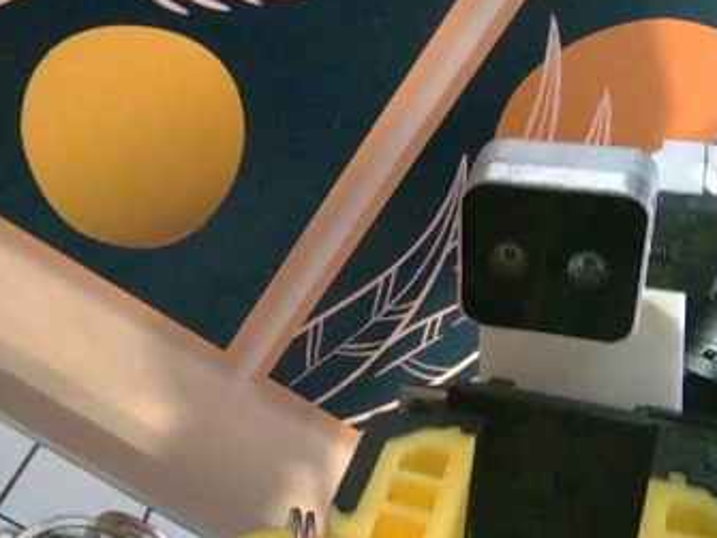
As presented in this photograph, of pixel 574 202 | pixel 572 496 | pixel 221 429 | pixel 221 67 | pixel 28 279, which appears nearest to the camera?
pixel 574 202

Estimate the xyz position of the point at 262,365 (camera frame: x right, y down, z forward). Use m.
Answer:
(-0.083, 0.082, 0.718)

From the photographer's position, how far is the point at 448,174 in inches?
26.59

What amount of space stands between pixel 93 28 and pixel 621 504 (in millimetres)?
553

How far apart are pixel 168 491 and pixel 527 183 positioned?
0.622m

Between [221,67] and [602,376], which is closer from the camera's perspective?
[602,376]

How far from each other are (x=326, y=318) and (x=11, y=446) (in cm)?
26.7

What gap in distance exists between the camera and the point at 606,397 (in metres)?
0.226

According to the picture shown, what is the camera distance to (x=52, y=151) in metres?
0.657

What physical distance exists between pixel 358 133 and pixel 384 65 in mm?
55

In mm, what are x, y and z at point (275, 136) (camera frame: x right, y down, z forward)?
(-66, -104, 662)

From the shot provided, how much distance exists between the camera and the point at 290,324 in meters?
0.708

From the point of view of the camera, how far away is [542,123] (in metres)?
0.665

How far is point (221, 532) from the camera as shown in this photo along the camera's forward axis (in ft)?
2.465

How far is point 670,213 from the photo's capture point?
0.193 m

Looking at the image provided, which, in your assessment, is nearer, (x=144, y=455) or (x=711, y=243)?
(x=711, y=243)

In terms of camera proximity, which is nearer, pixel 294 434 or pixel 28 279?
pixel 28 279

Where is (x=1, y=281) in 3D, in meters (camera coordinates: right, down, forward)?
(-0.299, 0.011, 0.685)

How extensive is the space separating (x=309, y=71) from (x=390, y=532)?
20.21 inches

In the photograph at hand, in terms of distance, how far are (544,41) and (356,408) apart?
0.333 meters

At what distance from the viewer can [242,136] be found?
661 millimetres

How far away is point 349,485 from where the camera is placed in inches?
7.43

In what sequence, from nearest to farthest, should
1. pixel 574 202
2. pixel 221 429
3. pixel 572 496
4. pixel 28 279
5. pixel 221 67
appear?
1. pixel 574 202
2. pixel 572 496
3. pixel 221 67
4. pixel 28 279
5. pixel 221 429
